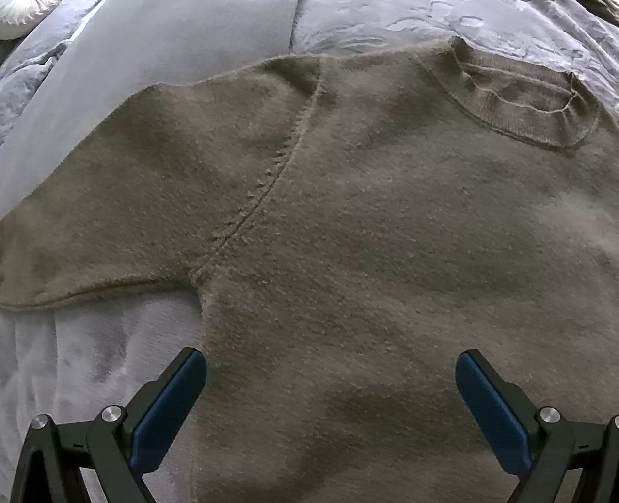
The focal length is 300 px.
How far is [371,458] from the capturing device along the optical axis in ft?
0.438

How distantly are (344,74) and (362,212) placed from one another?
115 mm

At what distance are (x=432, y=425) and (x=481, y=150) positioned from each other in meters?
0.174

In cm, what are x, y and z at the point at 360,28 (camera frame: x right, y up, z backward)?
(4.3, 20.2, -21.3)

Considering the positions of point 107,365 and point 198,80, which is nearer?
point 107,365

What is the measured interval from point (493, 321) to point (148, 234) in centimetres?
21.6

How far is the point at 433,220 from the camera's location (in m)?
0.163

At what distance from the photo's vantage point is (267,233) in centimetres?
17.1

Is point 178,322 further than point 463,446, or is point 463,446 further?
point 178,322

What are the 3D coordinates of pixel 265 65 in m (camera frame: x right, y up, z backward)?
(-0.037, 0.146, -0.202)

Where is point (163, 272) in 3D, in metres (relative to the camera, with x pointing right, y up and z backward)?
(-0.090, -0.012, -0.169)

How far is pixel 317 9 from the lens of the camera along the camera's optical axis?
229 mm

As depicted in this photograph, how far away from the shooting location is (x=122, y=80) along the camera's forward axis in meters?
0.205

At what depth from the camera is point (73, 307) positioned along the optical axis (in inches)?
6.94

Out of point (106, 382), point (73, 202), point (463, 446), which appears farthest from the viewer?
point (73, 202)

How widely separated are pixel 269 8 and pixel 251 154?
181mm

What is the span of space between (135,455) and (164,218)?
0.151 metres

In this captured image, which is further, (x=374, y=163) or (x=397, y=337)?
(x=374, y=163)

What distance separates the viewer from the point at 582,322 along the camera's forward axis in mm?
128

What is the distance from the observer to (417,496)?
0.397ft

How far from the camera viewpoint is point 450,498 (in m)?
0.116

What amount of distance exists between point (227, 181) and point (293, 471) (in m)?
0.178

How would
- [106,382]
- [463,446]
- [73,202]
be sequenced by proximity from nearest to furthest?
[463,446]
[106,382]
[73,202]
